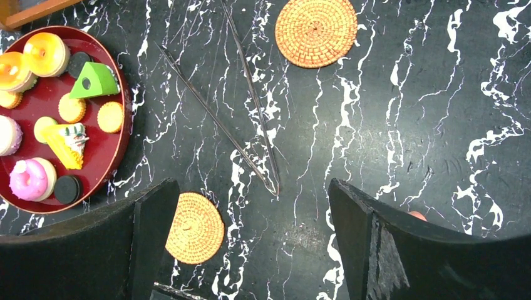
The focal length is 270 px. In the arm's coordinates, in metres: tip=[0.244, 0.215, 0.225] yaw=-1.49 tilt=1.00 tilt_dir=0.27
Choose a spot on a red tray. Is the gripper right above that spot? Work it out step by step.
Red tray: pixel (106, 146)
Where the gripper would land: (302, 181)
Gap right in the image ≈ -0.305 m
Gap up in the image ≈ 0.055 m
Image right, in the arm's axes = (cos(yaw), sin(yaw)) = (cos(-1.49), sin(-1.49)) = (0.081, -0.997)
Image up, in the arm's axes = (-sin(yaw), cos(yaw)) = (0.997, 0.081)
Move = gap right × image right + gap up × image up = -0.305 × (0.081, -0.997) + 0.055 × (0.997, 0.081) = (0.030, 0.309) m
Target = tip + move = (0.244, 0.215) + (0.030, 0.309) = (0.274, 0.524) m
Length of the move = √(0.030² + 0.309²) = 0.310 m
Lined up (within 0.02 m)? 0.310 ≥ 0.02, so no
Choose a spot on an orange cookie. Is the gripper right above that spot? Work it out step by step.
Orange cookie: pixel (72, 106)
Where the gripper would land: (302, 181)
Gap right in the image ≈ -0.359 m
Gap up in the image ≈ 0.119 m
Image right, in the arm's axes = (cos(yaw), sin(yaw)) = (cos(-1.49), sin(-1.49)) = (0.081, -0.997)
Image up, in the arm's axes = (-sin(yaw), cos(yaw)) = (0.997, 0.081)
Move = gap right × image right + gap up × image up = -0.359 × (0.081, -0.997) + 0.119 × (0.997, 0.081) = (0.090, 0.368) m
Target = tip + move = (0.244, 0.215) + (0.090, 0.368) = (0.334, 0.583) m
Length of the move = √(0.090² + 0.368²) = 0.379 m
Lined up (within 0.02 m)? 0.379 ≥ 0.02, so no
